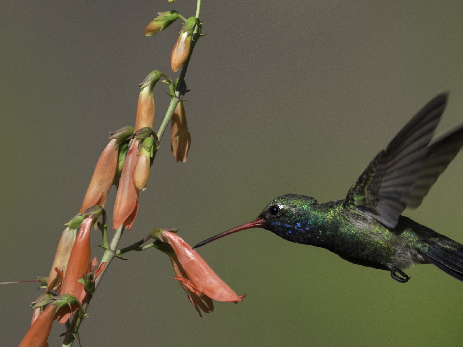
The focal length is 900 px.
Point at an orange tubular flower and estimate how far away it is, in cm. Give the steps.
Location: (77, 267)
Endpoints: (62, 322), (91, 214)
Size in pixels = sqrt((91 - 62)^2 + (322 - 214)^2) = 112 px
Actual size: about 3.2 cm
Distance = focal length * actual size / size in pixels = 900 * 3.2 / 112 = 25.7 cm
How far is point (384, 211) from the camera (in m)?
0.33
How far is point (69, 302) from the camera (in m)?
0.25
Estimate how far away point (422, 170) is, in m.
0.31
